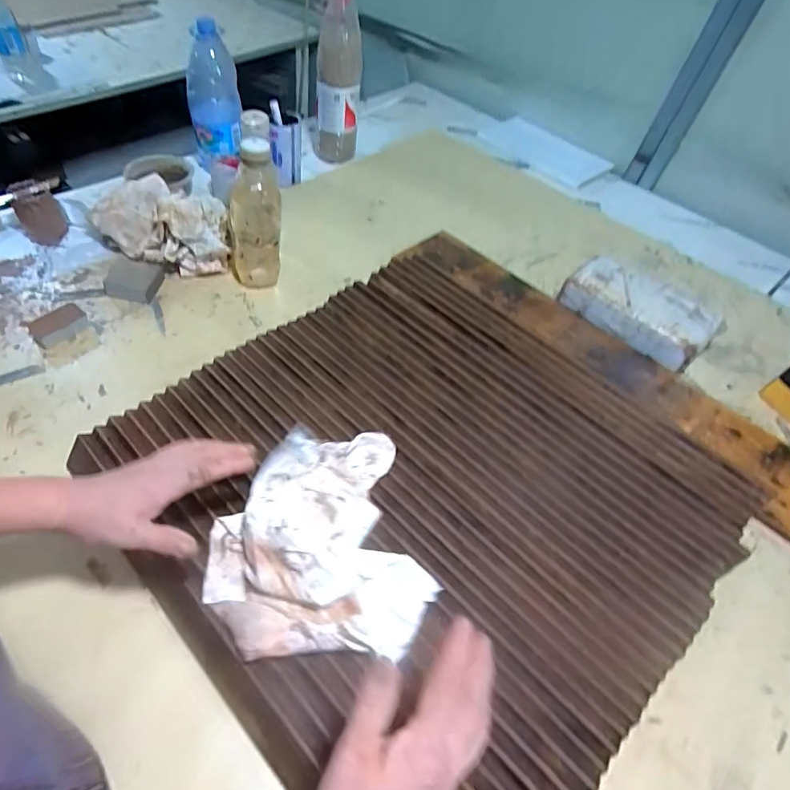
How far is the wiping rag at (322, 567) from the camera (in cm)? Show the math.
Opposite edges: (201, 588), (442, 589)
Actual size ≈ 23.3 cm
Apparent size = sqrt((442 - 201)^2 + (589 - 588)^2) = 241 px
Focal length ≈ 480 px
Depth = focal length * actual size / apparent size = 480 * 23.3 / 241 = 46.4 cm
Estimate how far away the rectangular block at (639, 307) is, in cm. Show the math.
Opposite edges: (575, 270), (704, 348)
Actual size ≈ 23.1 cm
Apparent size = sqrt((704 - 575)^2 + (348 - 270)^2) = 151 px
Depth = focal length * actual size / apparent size = 480 * 23.1 / 151 = 73.4 cm
